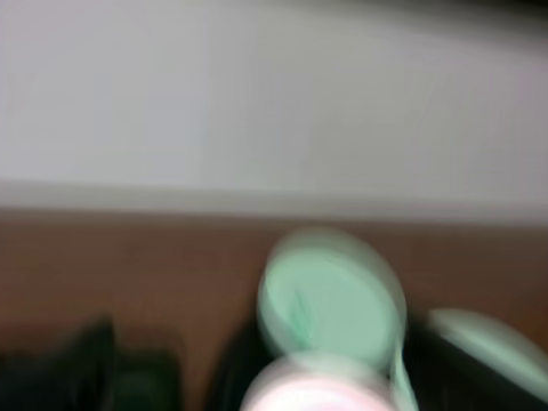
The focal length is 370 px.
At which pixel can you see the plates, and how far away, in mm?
(332, 299), 477 mm

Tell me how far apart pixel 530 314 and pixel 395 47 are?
1.478 ft

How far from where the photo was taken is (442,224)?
73.3 centimetres

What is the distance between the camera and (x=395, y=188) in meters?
0.74

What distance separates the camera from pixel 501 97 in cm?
68.7

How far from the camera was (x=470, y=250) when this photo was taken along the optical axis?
67.3 centimetres

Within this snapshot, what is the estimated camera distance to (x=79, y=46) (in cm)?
47.1

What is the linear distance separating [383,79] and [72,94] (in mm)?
470

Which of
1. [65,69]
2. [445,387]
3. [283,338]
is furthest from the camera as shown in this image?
[65,69]

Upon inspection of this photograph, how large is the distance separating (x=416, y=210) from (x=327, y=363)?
45.0 centimetres

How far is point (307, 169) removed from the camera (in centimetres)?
66.8

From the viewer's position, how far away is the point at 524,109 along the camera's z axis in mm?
712

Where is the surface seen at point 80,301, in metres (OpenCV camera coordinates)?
(-0.225, 0.112, 0.420)

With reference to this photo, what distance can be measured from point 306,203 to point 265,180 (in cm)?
9.4

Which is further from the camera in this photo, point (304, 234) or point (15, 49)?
point (304, 234)

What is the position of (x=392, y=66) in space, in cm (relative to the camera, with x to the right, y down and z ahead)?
(18.9, -22.2, 60.0)

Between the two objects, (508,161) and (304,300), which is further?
(508,161)

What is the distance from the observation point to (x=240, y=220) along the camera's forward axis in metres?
0.61
